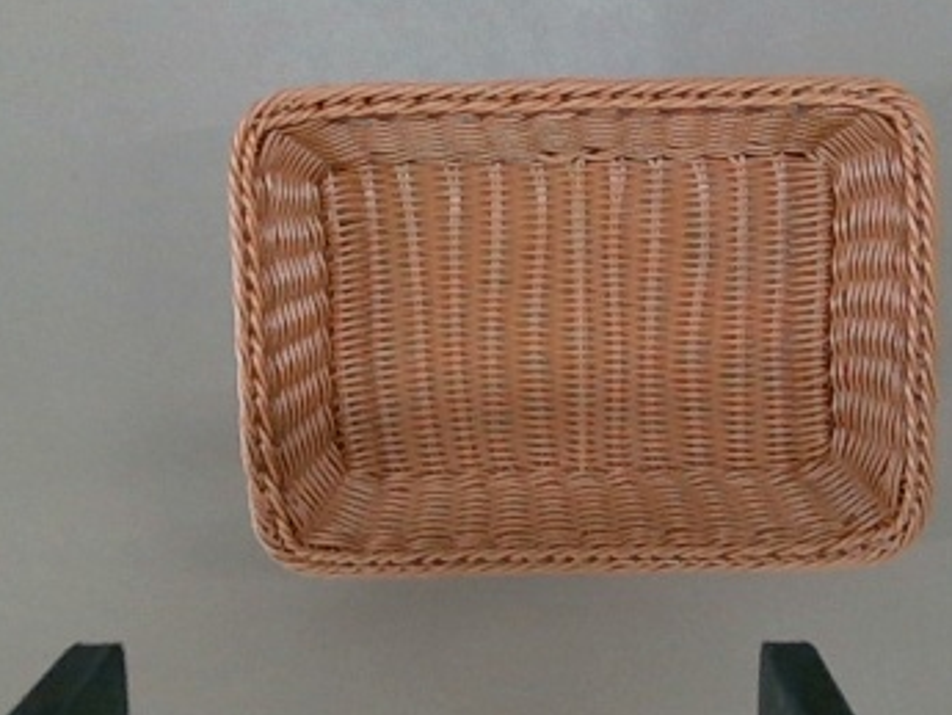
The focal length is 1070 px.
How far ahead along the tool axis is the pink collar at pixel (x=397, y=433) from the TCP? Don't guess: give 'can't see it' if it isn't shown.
can't see it

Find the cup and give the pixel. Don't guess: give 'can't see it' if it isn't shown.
can't see it

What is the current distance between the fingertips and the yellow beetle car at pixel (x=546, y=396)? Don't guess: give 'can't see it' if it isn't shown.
can't see it

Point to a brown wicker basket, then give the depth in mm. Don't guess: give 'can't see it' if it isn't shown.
(x=586, y=100), 514 millimetres

